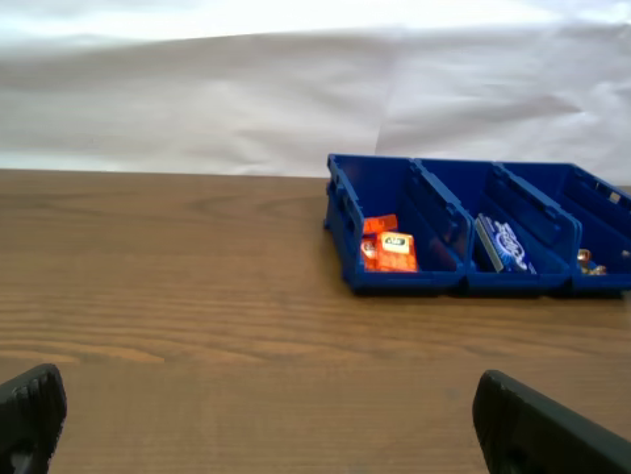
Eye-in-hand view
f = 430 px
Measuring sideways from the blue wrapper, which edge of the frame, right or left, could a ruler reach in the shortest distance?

right

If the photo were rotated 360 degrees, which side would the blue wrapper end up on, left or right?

right

